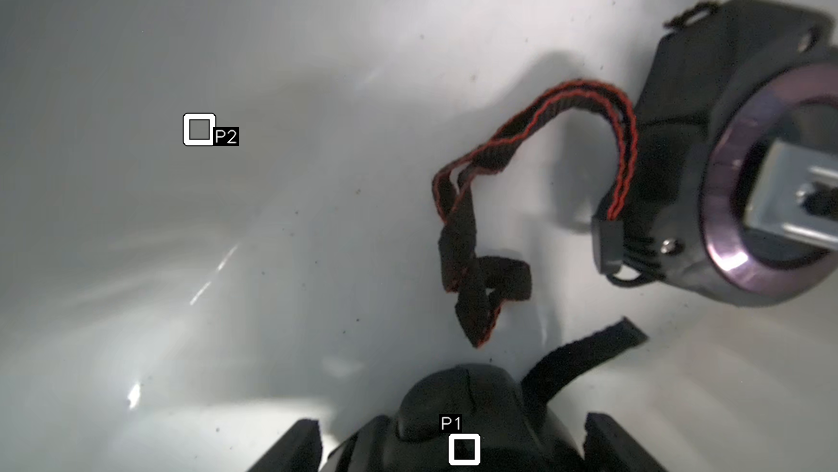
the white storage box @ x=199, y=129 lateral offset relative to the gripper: left: 6.7 centimeters
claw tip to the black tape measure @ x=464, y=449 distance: 2.1 centimeters
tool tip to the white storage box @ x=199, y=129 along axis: 2.7 centimeters
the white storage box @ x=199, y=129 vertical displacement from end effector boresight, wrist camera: up: 7.4 centimeters
